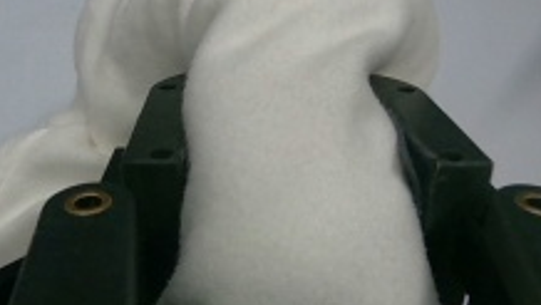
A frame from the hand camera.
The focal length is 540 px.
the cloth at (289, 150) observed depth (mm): 75
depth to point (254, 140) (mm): 75
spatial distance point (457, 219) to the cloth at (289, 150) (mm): 26
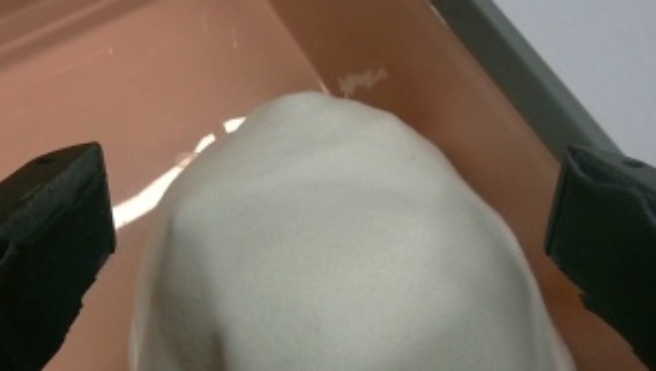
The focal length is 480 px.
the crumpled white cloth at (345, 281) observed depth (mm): 86
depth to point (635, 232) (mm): 75
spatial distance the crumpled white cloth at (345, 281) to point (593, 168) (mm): 46
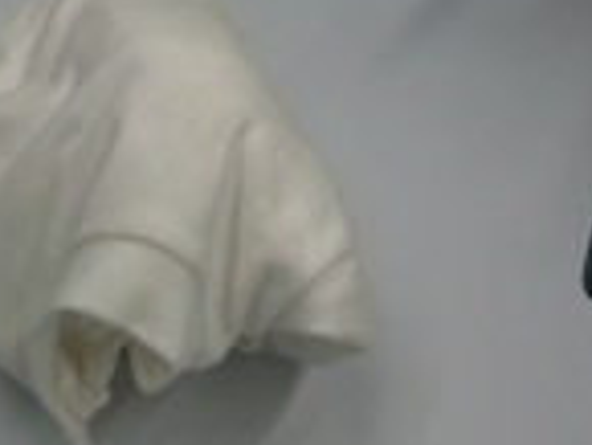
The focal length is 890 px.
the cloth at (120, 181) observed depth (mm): 198
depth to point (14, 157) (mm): 222
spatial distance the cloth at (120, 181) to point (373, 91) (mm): 194
